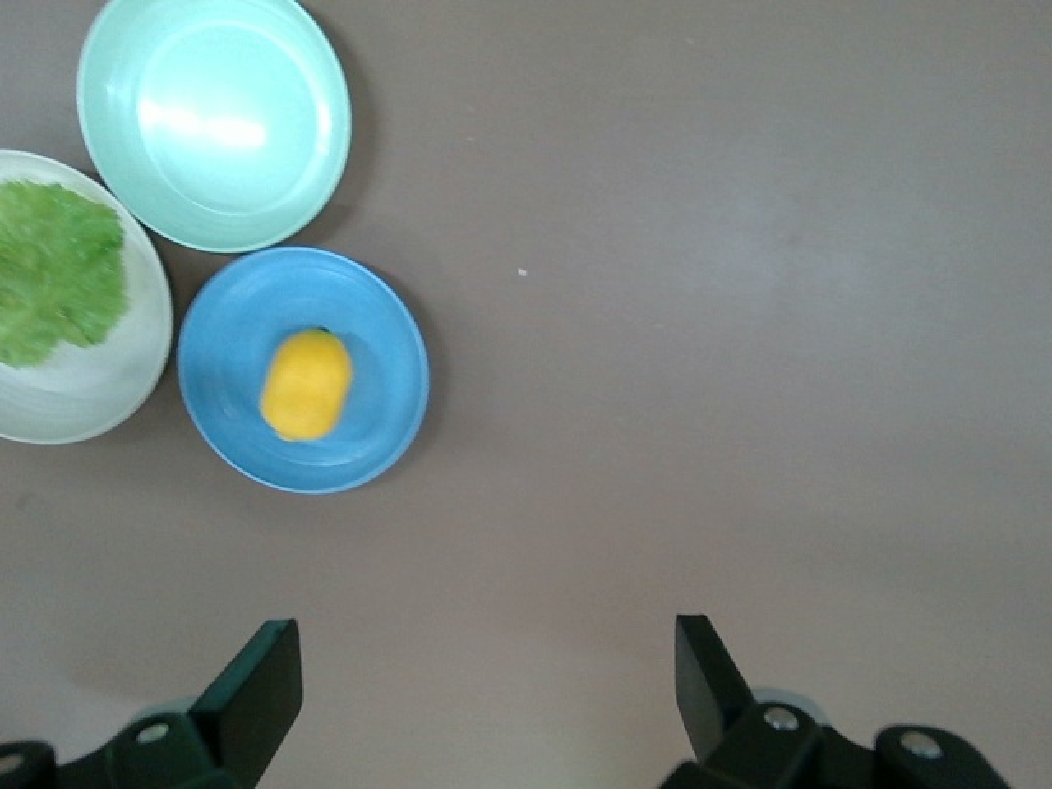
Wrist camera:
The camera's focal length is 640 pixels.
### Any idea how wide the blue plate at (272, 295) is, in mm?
In reality, the blue plate at (272, 295) is 198 mm wide.

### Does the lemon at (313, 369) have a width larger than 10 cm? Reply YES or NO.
NO.

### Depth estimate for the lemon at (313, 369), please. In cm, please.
The lemon at (313, 369) appears at a camera distance of 46.1 cm.

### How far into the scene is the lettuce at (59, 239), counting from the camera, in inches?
The lettuce at (59, 239) has a depth from the camera of 18.9 in.

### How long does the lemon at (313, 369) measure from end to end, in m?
Judging from the image, the lemon at (313, 369) is about 0.085 m long.

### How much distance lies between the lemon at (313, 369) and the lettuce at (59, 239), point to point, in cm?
The Euclidean distance from the lemon at (313, 369) to the lettuce at (59, 239) measures 22.4 cm.

